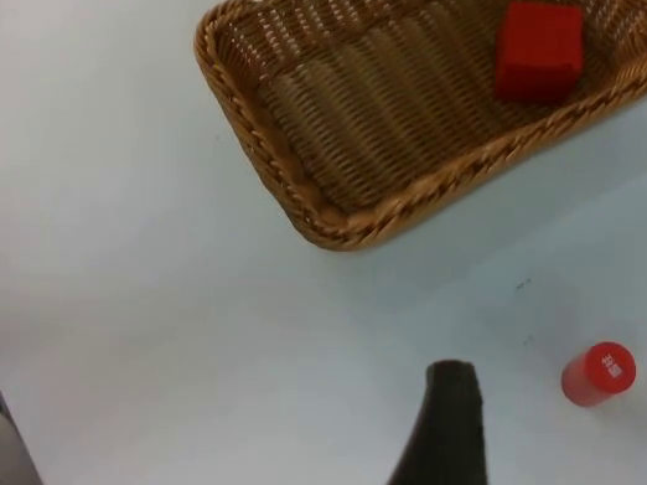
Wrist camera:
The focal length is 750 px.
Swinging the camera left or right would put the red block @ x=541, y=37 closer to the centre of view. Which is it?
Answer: right
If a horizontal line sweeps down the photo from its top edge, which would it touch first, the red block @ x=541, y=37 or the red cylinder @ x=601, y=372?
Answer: the red block
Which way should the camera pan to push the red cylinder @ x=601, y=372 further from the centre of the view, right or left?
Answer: left
